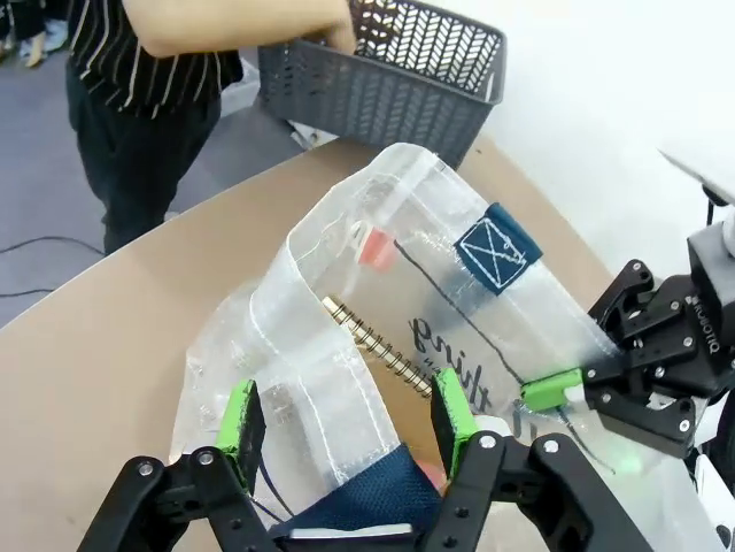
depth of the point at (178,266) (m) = 0.374
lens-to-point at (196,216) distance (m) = 0.409
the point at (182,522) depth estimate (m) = 0.094
